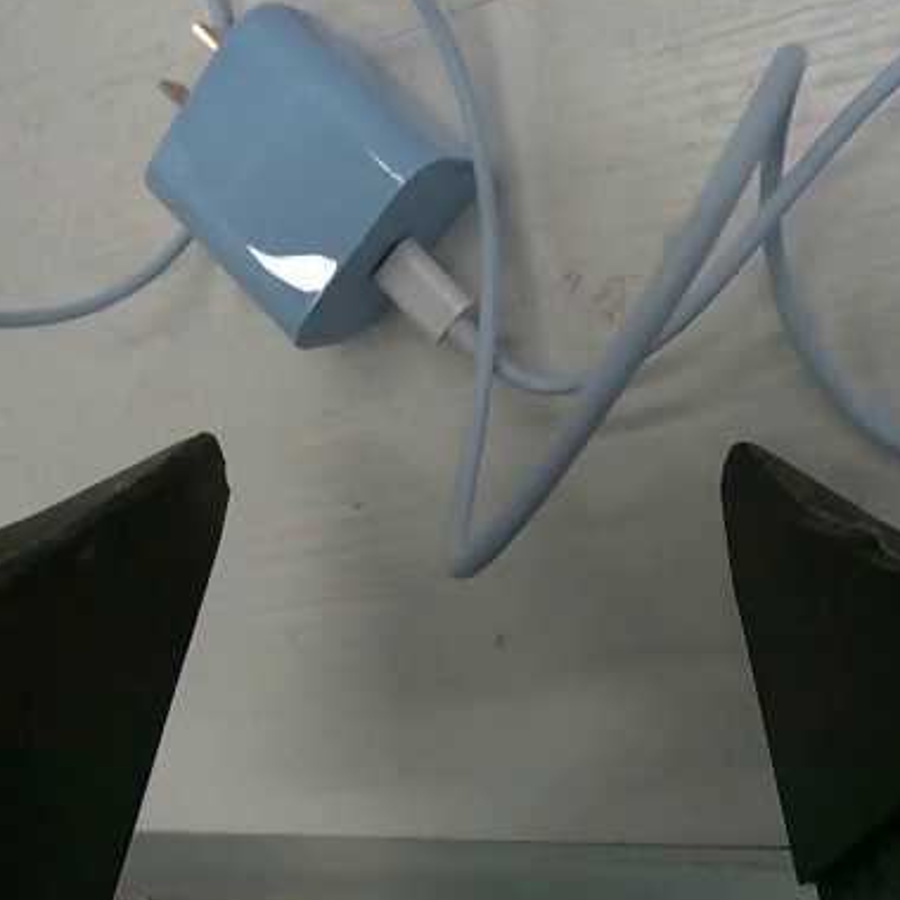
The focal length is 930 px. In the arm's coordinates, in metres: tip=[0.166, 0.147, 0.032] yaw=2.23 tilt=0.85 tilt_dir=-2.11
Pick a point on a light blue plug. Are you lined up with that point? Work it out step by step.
Light blue plug: pixel (292, 162)
Going straight down, the gripper lands at: (523, 444)
Error right in the picture ≈ -0.030 m
Error up in the picture ≈ 0.049 m
Picture right, in the arm's axes = (cos(yaw), sin(yaw)) = (cos(2.23), sin(2.23)) = (-0.612, 0.790)
Picture up, in the arm's axes = (-sin(yaw), cos(yaw)) = (-0.790, -0.612)
Move = error right · picture right + error up · picture up = -0.030 · (-0.612, 0.790) + 0.049 · (-0.790, -0.612) = (-0.020, -0.054) m
Goal = tip + move = (0.166, 0.147) + (-0.020, -0.054) = (0.146, 0.093) m
Distance to move = √((-0.020)² + (-0.054)²) = 0.058 m
Lined up (within 0.02 m)? 0.058 ≥ 0.02, so no
